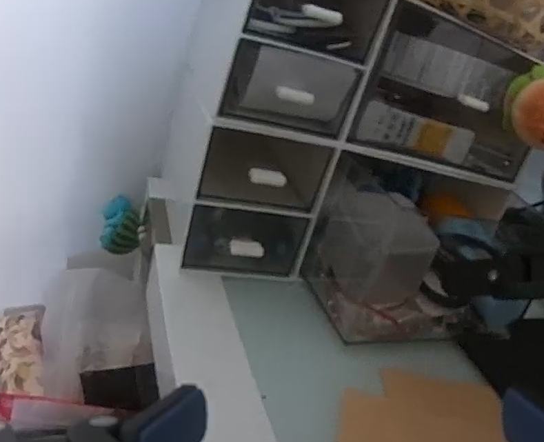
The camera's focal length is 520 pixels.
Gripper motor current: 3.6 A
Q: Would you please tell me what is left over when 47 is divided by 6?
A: The remainder when 47 is divided by 6 is 5.
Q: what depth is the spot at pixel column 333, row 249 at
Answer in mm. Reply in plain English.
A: 306 mm from the camera.
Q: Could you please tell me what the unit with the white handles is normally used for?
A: It is normally used for storing and organising small items.
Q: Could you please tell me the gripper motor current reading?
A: 3.6 A
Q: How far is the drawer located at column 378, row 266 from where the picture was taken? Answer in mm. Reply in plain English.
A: It's 261 mm away.
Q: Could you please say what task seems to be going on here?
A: Possibly opening or closing a storage compartment
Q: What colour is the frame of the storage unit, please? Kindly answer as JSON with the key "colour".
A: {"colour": "white"}
